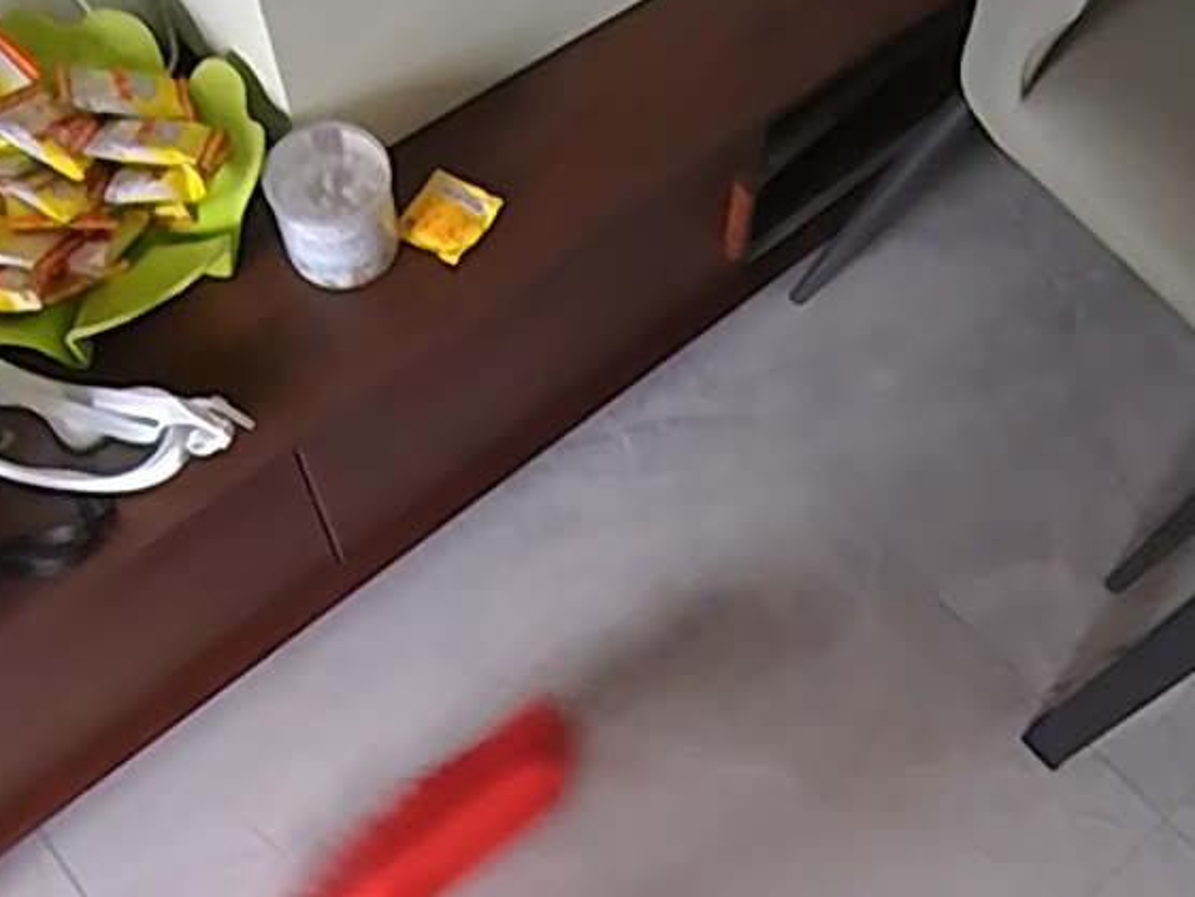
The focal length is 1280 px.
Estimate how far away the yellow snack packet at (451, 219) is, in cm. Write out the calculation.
Opposite edges: (470, 181), (428, 256)
Physical size ≈ 6.6 cm
Size in the image = √((470 − 428)² + (256 − 181)²) = 86 px
Depth = focal length × physical size ÷ size in the image = 1280 × 6.6 ÷ 86 = 98.2 cm
